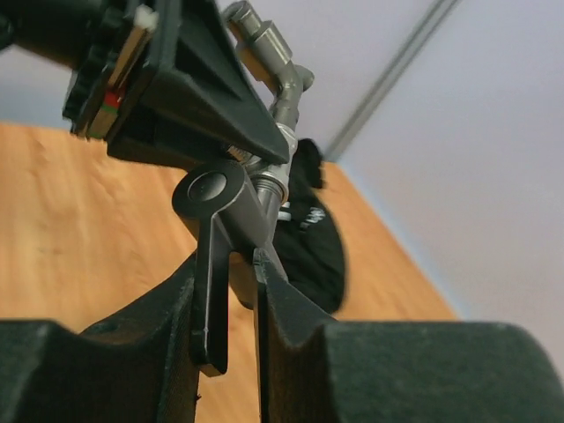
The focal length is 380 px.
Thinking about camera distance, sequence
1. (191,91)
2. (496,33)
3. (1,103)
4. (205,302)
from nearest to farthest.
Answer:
(205,302) → (191,91) → (1,103) → (496,33)

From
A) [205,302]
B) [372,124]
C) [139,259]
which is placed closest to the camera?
[205,302]

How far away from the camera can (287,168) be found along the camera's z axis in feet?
0.638

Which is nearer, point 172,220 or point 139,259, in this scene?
point 139,259

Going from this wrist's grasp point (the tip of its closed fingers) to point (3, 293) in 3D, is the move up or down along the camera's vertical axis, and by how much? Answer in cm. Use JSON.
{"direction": "down", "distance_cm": 5.7}

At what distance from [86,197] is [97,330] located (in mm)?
439

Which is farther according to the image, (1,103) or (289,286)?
(1,103)

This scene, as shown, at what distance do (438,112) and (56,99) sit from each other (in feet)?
2.174

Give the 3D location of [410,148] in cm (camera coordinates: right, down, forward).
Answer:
(25.7, -12.8, 79.1)

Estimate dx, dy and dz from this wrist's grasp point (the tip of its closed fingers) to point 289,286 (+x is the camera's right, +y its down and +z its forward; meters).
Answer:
(0.022, 0.002, -0.043)

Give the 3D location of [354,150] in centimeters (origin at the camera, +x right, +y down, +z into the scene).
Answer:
(16.6, -14.3, 89.8)

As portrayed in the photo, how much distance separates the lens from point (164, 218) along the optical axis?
1.608 feet

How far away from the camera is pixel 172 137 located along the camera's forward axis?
0.604 ft

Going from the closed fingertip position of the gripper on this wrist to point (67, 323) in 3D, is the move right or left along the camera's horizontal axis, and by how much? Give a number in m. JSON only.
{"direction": "left", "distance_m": 0.181}

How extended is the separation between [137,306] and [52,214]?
15.70 inches

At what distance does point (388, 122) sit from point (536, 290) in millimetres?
411

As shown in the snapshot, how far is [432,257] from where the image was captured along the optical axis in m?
0.750

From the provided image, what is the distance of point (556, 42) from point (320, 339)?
75.2 cm

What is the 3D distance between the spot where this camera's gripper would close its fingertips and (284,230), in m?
0.408

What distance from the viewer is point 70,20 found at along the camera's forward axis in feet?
0.460

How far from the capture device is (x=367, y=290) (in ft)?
1.916

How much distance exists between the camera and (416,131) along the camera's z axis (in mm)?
780

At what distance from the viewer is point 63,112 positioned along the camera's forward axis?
6.28 inches

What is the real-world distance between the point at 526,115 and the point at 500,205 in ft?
0.489

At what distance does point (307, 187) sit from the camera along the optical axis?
60.9 centimetres

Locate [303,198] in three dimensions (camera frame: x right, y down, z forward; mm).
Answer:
(32, -20, 591)

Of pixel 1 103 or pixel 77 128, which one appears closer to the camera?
pixel 77 128
